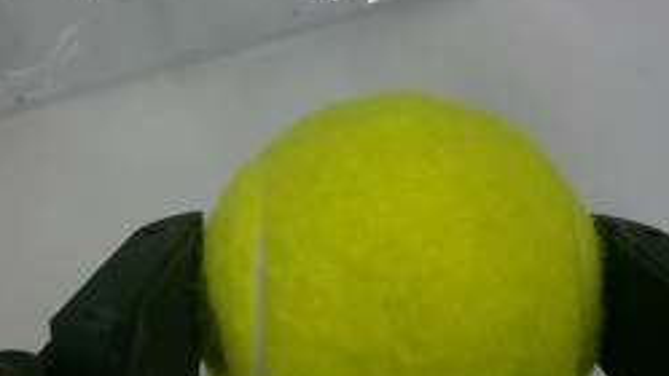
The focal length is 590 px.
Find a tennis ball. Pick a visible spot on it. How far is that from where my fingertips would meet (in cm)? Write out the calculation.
Where the fingertips would meet: pixel (391, 251), depth ≈ 11.2 cm
Tennis ball: pixel (404, 251), depth ≈ 7.1 cm
Forward = object depth - fingertip depth = 7.1 - 11.2 = -4.1 cm
Right of the fingertips ≈ -0.2 cm
Down from the fingertips ≈ -0.2 cm
Distance = sqrt(forward^2 + right^2 + down^2) = sqrt((-4.1)^2 + (-0.2)^2 + (-0.2)^2) = 4.1 cm
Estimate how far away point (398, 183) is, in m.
0.07
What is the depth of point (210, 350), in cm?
8.4
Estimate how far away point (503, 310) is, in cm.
7.2
